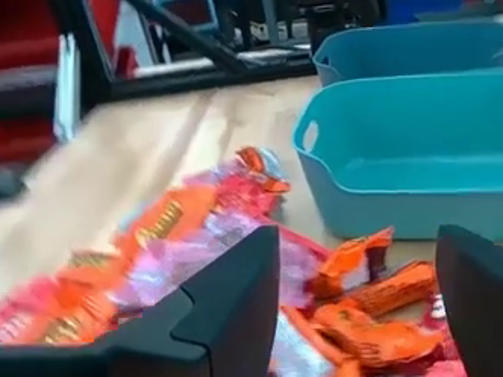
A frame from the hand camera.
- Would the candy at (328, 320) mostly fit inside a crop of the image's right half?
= yes
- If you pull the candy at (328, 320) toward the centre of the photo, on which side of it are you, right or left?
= left
